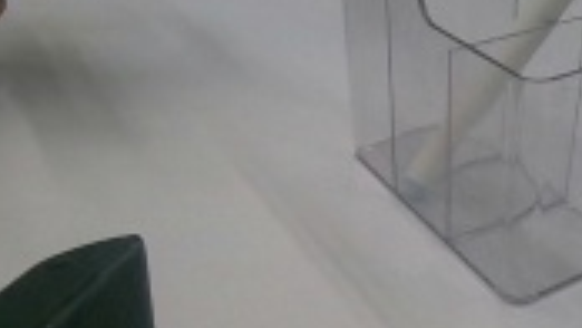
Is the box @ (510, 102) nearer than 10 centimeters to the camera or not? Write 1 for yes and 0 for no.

0

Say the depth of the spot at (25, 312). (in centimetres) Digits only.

7.2

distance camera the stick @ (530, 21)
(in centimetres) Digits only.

26.9

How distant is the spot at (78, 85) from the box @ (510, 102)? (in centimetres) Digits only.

28.7

